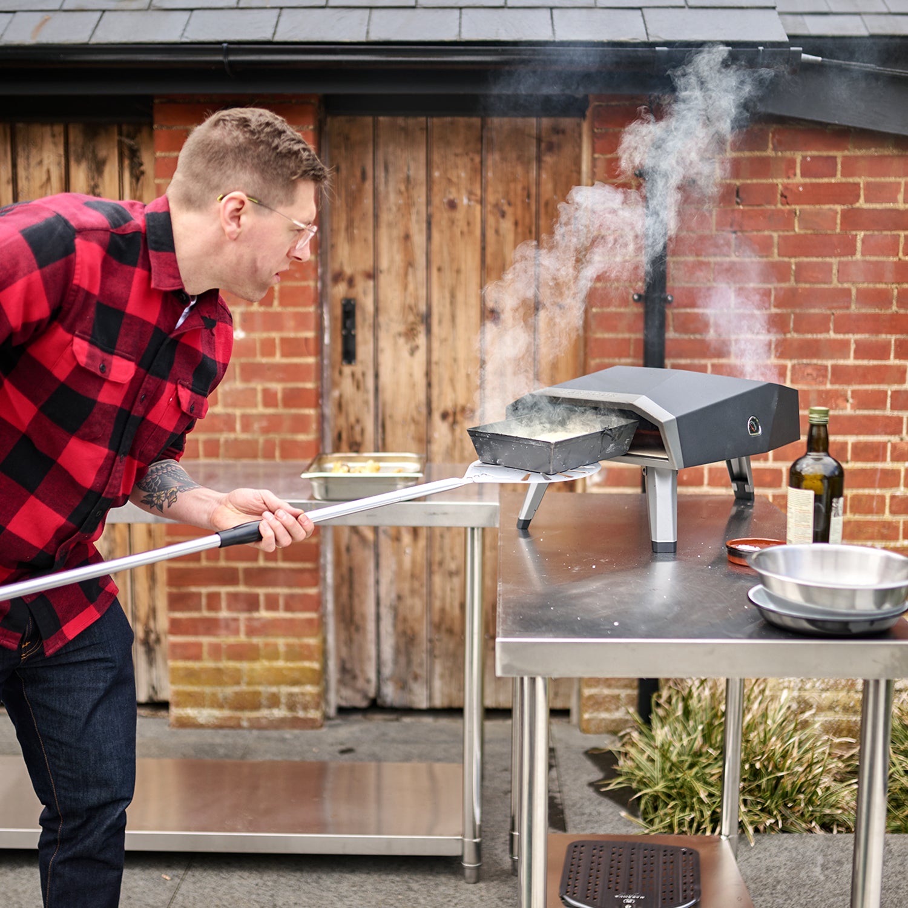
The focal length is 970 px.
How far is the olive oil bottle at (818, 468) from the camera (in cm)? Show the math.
Opposite edges: (817, 407), (814, 542)
Physical span ≈ 33.4 cm
Span in pixels = √((817 - 814)² + (542 - 407)²) = 135 px
Distance from the camera = focal length · physical span / span in pixels = 970 · 33.4 / 135 = 240.0 cm
